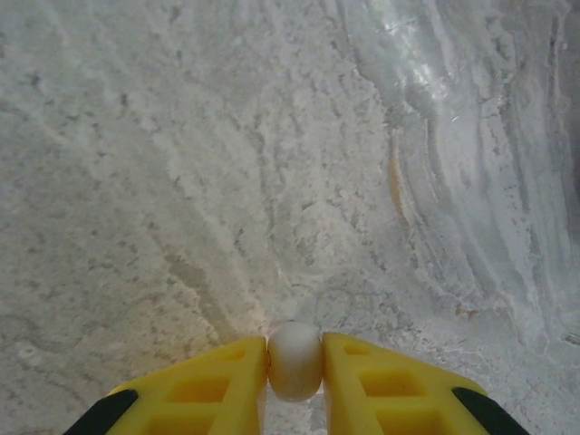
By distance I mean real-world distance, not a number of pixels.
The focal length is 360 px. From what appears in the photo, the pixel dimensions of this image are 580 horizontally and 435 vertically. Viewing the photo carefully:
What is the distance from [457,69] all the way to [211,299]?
0.273ft

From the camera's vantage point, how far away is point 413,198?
0.318ft

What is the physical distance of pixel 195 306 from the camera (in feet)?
0.28

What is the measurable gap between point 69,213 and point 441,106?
3.50 inches

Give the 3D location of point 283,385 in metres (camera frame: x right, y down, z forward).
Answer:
(-0.002, 0.043, 0.090)

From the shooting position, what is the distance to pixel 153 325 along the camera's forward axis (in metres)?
0.08

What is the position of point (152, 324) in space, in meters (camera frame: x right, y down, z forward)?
(-0.033, 0.025, 0.083)

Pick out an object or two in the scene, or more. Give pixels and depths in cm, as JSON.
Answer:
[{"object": "table", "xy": [181, 137], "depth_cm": 7.1}]

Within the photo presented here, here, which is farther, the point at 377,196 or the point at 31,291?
the point at 377,196

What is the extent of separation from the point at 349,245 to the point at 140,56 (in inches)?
2.54

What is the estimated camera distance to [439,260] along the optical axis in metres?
0.11

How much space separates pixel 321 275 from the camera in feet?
0.31

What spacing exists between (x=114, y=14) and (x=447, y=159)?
8.3 centimetres

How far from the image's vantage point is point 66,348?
0.256 feet

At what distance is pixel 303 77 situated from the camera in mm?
75

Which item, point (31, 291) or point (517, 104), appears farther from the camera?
point (517, 104)

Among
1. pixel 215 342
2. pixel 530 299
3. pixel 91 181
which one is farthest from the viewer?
pixel 530 299

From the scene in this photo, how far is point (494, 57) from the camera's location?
0.295 ft
